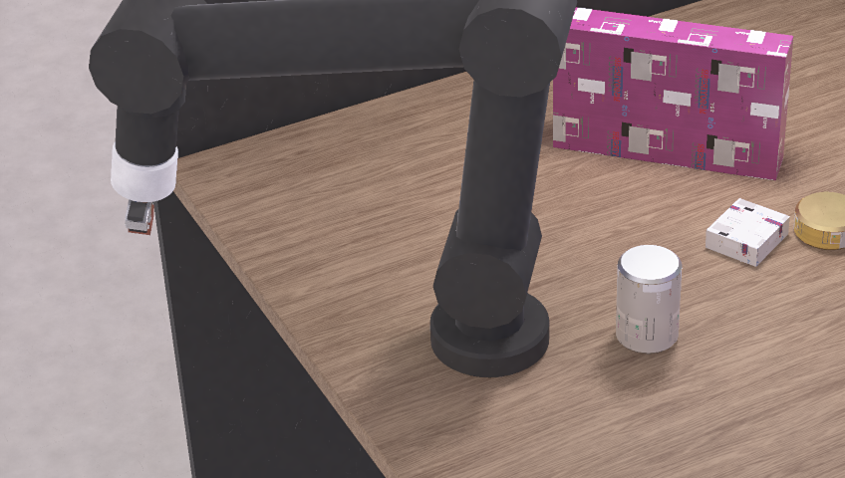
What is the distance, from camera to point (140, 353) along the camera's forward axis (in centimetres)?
387.3

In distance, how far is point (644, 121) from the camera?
263.7 centimetres

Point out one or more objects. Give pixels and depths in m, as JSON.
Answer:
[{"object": "can", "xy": [648, 299], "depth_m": 2.297}]

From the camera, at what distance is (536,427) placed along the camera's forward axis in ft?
7.390

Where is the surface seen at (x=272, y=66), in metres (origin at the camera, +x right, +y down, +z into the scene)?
(-0.161, -0.185, 2.153)

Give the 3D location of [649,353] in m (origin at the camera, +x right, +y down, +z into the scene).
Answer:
(0.265, 0.133, 2.344)

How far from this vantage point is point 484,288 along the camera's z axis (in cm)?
225.9

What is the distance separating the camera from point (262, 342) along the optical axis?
2.986 metres

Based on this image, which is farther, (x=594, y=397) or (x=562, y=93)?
(x=562, y=93)

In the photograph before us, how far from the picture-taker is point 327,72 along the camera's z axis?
2158 millimetres

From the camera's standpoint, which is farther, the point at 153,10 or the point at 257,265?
the point at 257,265

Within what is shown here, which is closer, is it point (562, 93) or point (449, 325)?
point (449, 325)

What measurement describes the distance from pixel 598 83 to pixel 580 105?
1.76 inches

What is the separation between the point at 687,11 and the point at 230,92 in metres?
0.721

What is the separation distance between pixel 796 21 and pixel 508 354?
2.990 ft

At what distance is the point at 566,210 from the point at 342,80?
1.345 feet

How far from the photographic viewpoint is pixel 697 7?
2.999m

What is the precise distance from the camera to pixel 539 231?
2334 mm
